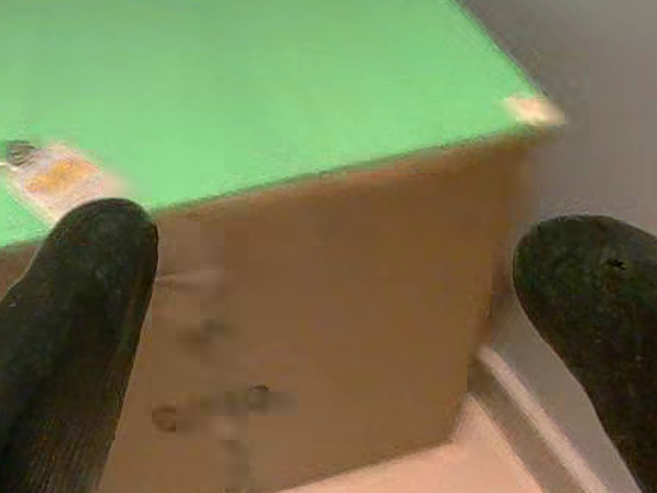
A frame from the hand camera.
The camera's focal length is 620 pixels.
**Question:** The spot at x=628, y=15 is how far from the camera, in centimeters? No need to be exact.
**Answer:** Around 41 cm.

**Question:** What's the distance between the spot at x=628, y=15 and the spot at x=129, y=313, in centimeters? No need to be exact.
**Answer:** Approximately 43 cm.

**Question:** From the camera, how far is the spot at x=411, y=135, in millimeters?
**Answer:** Close to 408 mm.

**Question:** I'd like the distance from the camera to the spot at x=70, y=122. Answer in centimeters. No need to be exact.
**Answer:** The camera is 46 cm from the spot at x=70, y=122.

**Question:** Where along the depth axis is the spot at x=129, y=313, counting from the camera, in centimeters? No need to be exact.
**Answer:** Roughly 8 cm from the viewpoint.

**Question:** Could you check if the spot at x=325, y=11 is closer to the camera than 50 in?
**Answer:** yep

